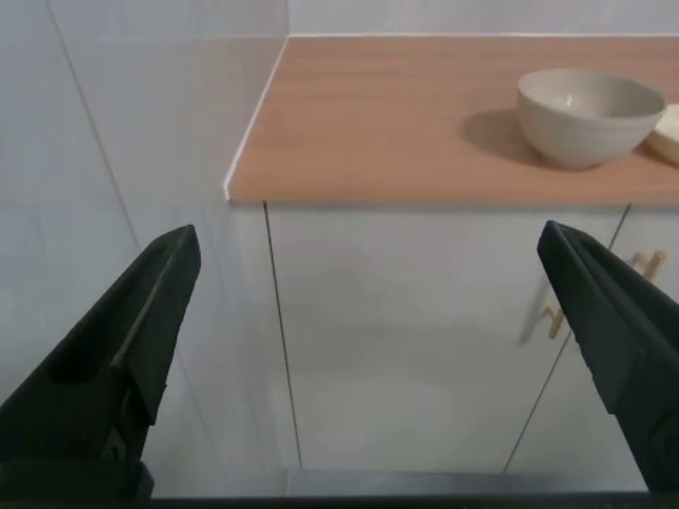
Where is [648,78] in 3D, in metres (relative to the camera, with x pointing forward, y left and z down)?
(0.711, -0.480, -0.274)

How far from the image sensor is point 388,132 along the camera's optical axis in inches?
20.48

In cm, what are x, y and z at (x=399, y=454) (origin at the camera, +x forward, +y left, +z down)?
(85.7, -11.3, 37.6)

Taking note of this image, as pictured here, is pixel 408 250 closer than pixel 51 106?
No

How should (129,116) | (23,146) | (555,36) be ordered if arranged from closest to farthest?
(23,146)
(129,116)
(555,36)

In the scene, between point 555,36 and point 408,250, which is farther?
point 555,36

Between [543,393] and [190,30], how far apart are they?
2.244 ft

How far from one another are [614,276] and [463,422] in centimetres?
74.6

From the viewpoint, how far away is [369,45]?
816 mm

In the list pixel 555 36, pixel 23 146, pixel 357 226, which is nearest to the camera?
pixel 23 146

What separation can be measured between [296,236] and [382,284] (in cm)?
12.0

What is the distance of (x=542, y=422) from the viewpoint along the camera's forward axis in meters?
0.78

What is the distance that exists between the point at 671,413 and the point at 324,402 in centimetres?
66.6

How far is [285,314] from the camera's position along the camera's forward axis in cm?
56.0

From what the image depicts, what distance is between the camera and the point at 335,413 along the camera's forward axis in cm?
73.5

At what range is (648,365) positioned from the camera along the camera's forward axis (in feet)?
0.27

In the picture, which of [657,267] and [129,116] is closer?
[129,116]

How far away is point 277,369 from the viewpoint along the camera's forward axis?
65.3 cm

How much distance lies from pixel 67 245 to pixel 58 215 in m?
0.01

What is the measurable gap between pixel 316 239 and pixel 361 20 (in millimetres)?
558

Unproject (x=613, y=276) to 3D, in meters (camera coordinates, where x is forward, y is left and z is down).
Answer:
(0.101, -0.060, 0.005)

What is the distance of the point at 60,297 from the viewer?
0.18 meters

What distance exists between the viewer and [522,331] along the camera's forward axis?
23.62 inches
